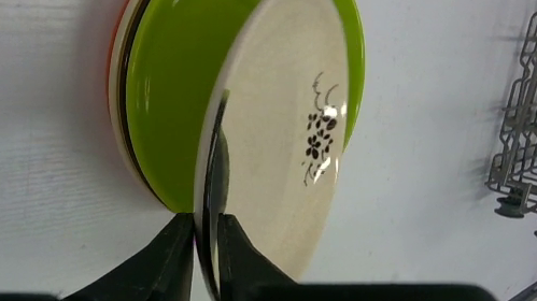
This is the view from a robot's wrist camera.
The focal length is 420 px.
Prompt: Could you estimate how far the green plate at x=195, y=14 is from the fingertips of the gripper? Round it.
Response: 0.09 metres in a straight line.

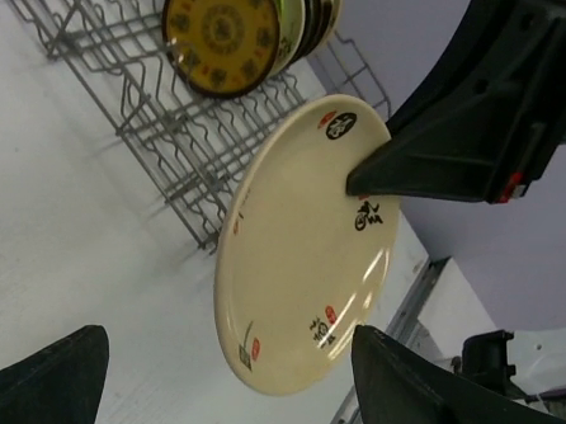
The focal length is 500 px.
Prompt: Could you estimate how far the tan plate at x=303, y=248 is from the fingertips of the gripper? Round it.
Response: 0.13 metres in a straight line.

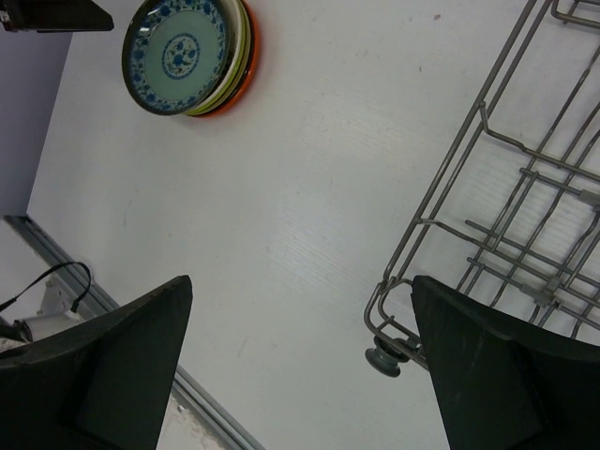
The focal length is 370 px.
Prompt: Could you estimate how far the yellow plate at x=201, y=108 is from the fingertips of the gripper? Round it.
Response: 0.32 metres in a straight line.

